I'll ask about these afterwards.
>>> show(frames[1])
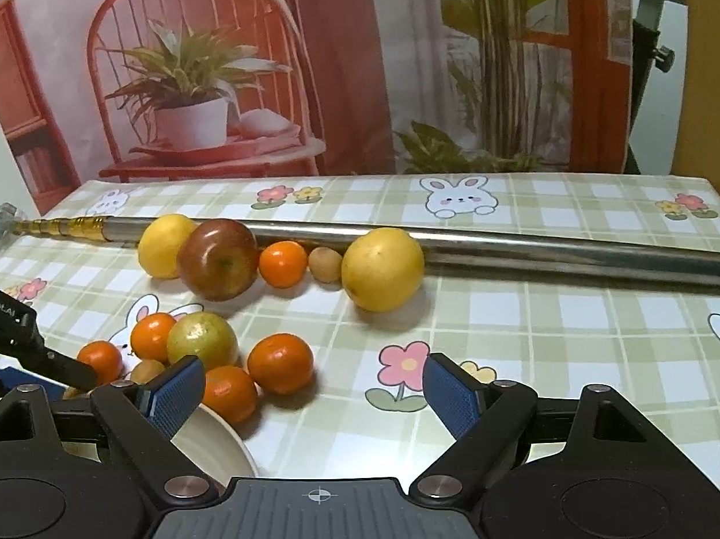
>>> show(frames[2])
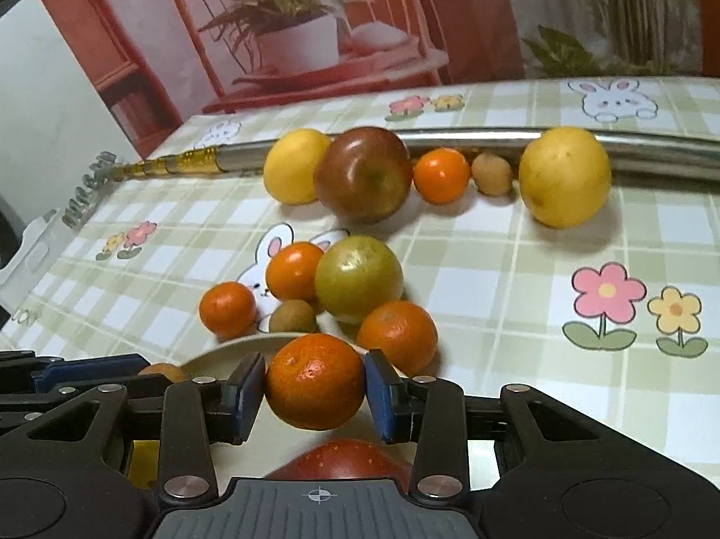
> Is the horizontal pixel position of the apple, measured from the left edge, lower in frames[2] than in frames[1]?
no
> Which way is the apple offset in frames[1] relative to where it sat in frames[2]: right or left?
left
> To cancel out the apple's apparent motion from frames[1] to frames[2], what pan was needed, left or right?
right
